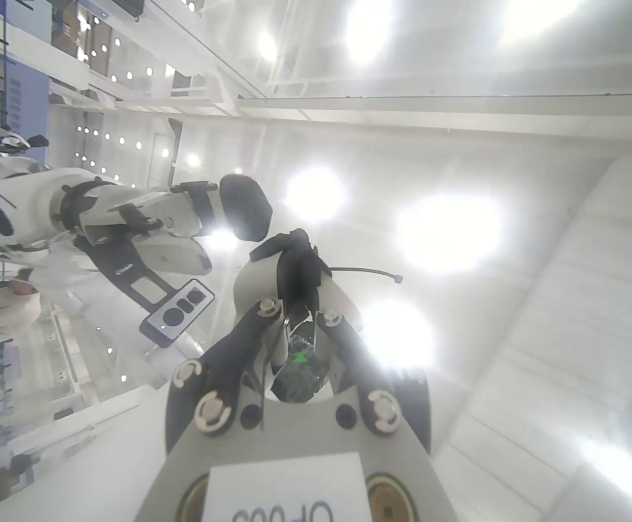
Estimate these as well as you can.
Question: Give me the range from the camera to the spot at column 488, row 352.
Answer: 6.2 feet

Question: Can you see whether the spot at column 190, row 374 or the spot at column 343, row 162 is farther from the camera?
Answer: the spot at column 343, row 162

Question: How far back from the lens is the spot at column 60, row 204?
Answer: 0.7 feet

Question: Find the distance between the spot at column 564, row 241 and the camera.
Answer: 5.3 feet

Question: Find the distance between the spot at column 436, row 415 and the spot at column 343, row 162.
Answer: 9.2 feet

Question: distance from the spot at column 60, row 204 to the spot at column 526, row 72?
Answer: 8.9 feet

Question: Does the spot at column 436, row 415 lie farther from the camera than the spot at column 526, row 72?
Answer: yes

